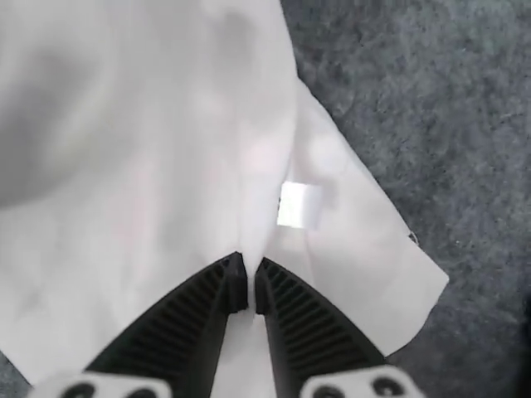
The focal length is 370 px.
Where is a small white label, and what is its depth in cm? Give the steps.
Location: (299, 205)
Opposite edges: (296, 228), (303, 183)
Apparent span = √((303 - 296)² + (228 - 183)²) = 46 px
Actual span ≈ 1.8 cm
Distance from the camera = focal length × actual span / apparent span = 370 × 1.8 / 46 = 14.5 cm
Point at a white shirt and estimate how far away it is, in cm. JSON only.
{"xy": [149, 166], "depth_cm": 13.6}
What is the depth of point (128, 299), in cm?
14.0
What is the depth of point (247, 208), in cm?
14.0
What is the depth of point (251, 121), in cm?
13.6
